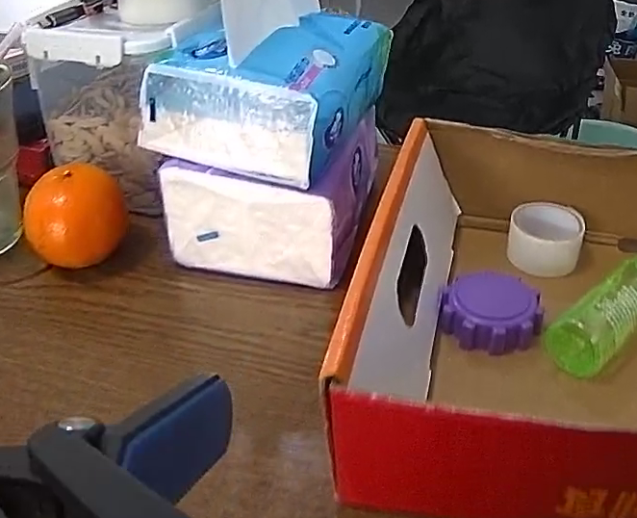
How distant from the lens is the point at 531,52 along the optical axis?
1.523 m

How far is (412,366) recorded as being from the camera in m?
0.318

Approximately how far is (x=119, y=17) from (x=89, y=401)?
0.240 m

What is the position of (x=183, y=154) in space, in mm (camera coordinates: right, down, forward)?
(-74, -54, 380)

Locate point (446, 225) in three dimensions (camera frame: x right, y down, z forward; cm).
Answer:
(7.4, -1.9, 41.4)

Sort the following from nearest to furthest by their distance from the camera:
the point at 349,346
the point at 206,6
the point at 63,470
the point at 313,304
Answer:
the point at 63,470 < the point at 349,346 < the point at 313,304 < the point at 206,6

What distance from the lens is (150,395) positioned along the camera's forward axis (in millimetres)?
336

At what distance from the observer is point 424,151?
1.319 ft

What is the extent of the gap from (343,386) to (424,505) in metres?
0.065

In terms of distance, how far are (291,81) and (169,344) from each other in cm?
14.7

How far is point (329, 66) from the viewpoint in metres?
0.369

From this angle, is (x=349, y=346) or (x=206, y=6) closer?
(x=349, y=346)

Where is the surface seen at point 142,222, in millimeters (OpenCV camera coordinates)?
(-115, -22, 460)

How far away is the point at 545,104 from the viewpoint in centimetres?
143.7

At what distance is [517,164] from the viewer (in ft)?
1.364

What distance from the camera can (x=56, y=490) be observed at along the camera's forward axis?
88 millimetres

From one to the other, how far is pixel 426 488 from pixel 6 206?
31.3 centimetres

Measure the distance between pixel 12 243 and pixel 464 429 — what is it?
32.6 cm

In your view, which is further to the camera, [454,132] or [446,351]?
[454,132]

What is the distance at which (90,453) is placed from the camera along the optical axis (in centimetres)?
9.2

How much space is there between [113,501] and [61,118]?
1.353 ft

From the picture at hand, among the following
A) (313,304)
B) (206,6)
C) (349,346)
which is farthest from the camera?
(206,6)

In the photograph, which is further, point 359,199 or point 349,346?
point 359,199
